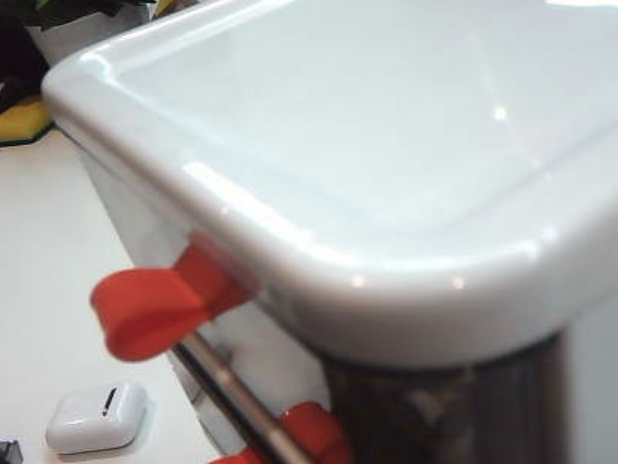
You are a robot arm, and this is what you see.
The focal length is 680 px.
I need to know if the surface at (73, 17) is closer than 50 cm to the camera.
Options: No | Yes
No
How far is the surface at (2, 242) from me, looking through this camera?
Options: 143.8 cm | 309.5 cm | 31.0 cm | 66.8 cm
66.8 cm
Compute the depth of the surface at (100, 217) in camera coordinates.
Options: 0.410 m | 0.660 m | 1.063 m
0.660 m
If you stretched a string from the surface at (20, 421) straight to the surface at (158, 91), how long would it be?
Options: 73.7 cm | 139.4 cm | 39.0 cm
39.0 cm
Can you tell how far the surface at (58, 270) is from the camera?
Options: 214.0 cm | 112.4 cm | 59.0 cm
59.0 cm
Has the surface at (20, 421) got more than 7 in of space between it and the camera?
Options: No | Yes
Yes
